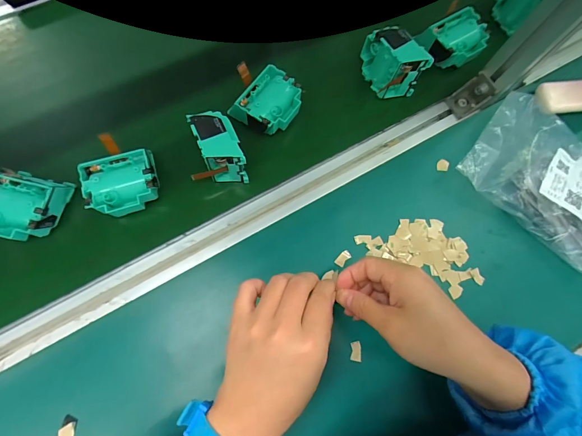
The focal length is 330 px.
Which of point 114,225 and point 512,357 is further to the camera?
point 114,225

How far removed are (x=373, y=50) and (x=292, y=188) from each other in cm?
20.3

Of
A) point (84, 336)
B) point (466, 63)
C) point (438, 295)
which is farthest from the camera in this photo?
point (466, 63)

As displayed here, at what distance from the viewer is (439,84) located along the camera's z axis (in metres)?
0.454

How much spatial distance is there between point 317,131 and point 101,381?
393 millimetres

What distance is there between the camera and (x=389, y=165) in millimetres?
424

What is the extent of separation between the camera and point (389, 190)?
41.5cm

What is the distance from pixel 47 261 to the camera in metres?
0.387

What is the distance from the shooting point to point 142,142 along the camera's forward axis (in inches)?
17.16

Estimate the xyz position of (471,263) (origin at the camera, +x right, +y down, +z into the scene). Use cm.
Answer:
(21.6, 5.5, 39.4)

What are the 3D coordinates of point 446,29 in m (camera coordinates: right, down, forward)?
(0.211, -0.256, 0.447)

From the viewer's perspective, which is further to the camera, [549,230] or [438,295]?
[549,230]

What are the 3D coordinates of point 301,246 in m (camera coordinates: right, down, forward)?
(0.012, 0.034, 0.392)

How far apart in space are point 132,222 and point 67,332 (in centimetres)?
13.7

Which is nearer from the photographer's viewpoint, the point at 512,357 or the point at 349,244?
the point at 512,357

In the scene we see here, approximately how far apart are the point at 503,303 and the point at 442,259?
84 millimetres

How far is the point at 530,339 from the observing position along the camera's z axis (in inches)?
11.11

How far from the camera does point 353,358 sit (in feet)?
1.191

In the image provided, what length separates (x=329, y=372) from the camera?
1.182ft

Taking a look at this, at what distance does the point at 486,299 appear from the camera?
15.13 inches

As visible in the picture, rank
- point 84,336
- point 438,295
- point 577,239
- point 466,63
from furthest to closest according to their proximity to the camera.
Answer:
point 466,63
point 577,239
point 84,336
point 438,295

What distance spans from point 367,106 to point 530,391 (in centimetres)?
37.1

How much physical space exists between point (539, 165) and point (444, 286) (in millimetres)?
181
